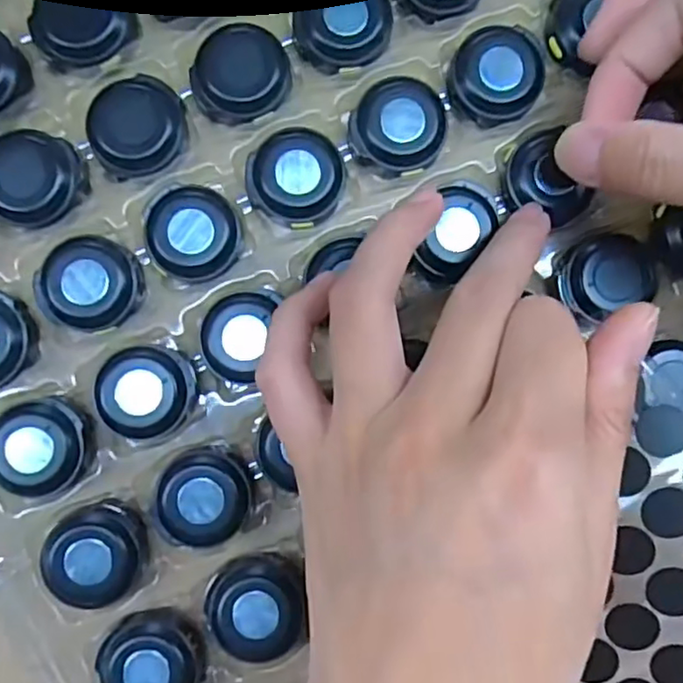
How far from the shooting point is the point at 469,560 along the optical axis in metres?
0.131

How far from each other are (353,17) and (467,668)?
0.184 meters

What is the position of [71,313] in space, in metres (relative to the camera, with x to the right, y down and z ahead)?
(-0.083, -0.008, 0.193)

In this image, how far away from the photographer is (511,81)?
0.199 metres

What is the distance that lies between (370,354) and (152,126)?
104mm

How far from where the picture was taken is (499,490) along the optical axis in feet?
0.427

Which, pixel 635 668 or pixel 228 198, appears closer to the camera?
pixel 635 668

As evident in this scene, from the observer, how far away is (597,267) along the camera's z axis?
0.201m

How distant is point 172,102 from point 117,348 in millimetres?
78

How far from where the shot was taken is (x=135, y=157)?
194 mm

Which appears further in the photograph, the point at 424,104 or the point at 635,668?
the point at 424,104

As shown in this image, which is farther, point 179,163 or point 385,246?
point 179,163

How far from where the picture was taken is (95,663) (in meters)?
0.191

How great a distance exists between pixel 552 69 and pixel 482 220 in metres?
0.058

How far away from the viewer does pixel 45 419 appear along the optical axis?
19.1 cm

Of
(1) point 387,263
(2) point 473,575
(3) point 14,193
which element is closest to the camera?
(2) point 473,575

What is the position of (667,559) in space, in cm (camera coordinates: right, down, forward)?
(8.7, 5.8, 16.9)

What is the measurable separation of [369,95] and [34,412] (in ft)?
0.469

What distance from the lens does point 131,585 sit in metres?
0.194

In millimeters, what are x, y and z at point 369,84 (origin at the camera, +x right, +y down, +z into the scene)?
(9, -81, 200)

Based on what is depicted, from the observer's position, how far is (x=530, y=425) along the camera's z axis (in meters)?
0.133

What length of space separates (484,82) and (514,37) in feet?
0.061

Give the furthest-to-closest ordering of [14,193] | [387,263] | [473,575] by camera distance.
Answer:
[14,193]
[387,263]
[473,575]
